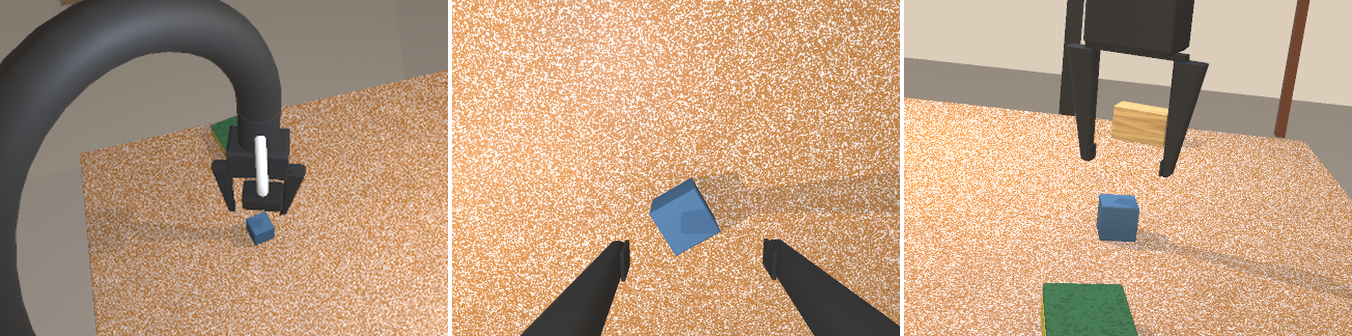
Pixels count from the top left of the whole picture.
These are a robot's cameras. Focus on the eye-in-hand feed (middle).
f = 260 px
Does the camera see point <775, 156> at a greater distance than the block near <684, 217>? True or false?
true
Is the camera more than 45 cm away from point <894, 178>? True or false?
false
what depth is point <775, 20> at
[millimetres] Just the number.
181
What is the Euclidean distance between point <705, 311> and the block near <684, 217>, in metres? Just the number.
0.106
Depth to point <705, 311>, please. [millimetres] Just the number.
219
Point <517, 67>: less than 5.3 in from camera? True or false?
false
